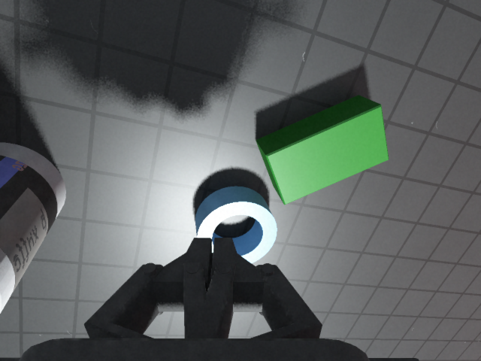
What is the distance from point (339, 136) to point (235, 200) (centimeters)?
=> 6.7
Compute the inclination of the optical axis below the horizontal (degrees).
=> 60
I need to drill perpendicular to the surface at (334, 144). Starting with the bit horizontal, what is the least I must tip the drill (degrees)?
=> 90
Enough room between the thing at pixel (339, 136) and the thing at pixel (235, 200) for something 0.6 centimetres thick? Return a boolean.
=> True
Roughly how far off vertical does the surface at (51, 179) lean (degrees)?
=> 0
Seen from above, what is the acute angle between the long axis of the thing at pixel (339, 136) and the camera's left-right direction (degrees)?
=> 21
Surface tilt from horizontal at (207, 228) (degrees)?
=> 0
